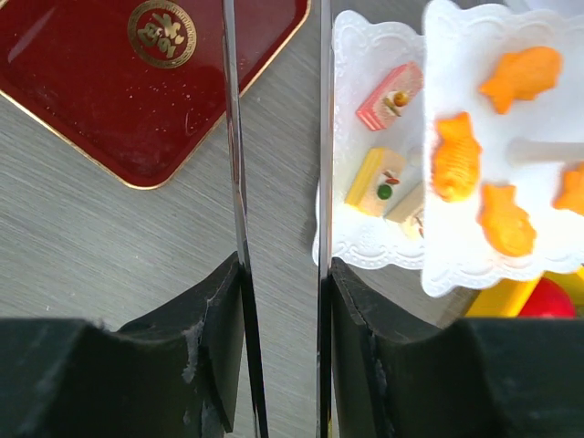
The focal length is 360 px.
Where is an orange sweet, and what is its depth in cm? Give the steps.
Location: (454, 161)
Edges: (453, 202), (460, 113)
Size in pixels = sqrt((460 - 453)^2 + (202 - 113)^2) = 89 px
Real size ≈ 6.2 cm
Depth = focal length * real size / size in pixels = 360 * 6.2 / 89 = 25.1 cm
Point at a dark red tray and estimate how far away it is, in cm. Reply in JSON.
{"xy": [92, 67], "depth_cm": 29.1}
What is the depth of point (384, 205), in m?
0.38
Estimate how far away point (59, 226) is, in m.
0.30
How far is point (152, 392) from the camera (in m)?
0.05
